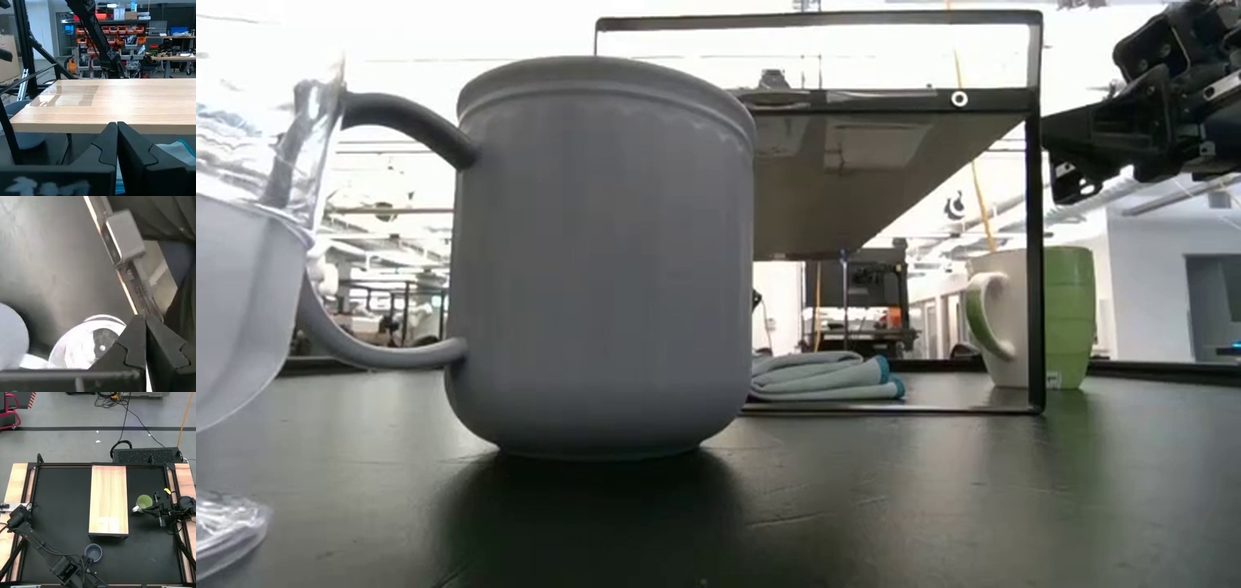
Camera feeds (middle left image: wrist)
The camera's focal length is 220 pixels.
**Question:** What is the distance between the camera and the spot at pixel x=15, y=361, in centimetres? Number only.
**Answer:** 19.5

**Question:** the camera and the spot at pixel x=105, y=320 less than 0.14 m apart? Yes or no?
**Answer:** no

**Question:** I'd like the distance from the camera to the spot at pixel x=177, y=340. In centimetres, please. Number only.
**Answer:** 7.3

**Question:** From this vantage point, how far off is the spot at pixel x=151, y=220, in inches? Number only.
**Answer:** 20.3

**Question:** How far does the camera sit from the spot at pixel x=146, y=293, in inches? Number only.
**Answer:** 8.5

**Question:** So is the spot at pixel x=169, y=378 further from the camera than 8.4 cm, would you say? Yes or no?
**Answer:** no

